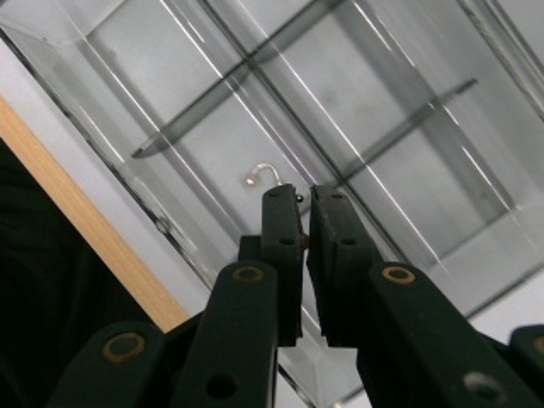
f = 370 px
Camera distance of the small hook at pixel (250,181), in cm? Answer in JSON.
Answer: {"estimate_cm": 16}
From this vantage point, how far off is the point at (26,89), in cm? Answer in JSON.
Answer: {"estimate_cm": 16}
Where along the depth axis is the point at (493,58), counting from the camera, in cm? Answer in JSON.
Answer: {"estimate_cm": 15}
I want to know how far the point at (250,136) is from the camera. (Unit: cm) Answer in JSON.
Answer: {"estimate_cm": 16}
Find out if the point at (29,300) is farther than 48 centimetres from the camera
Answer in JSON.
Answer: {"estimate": false}
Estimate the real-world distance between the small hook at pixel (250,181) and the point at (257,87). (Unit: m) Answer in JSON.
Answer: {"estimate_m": 0.04}
